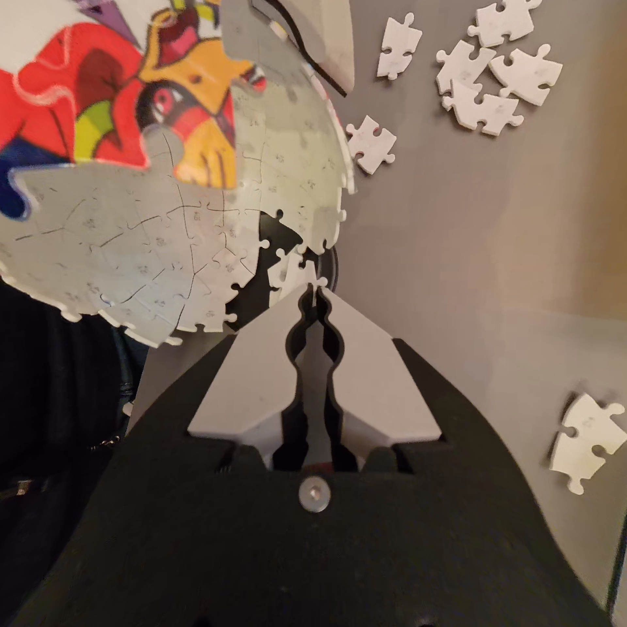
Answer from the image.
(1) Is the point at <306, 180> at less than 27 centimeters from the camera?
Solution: Yep
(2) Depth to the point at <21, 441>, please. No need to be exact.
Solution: 16 centimeters
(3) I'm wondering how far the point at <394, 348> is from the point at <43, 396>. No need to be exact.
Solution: 23 centimeters
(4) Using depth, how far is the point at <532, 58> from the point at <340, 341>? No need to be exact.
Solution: 20 centimeters
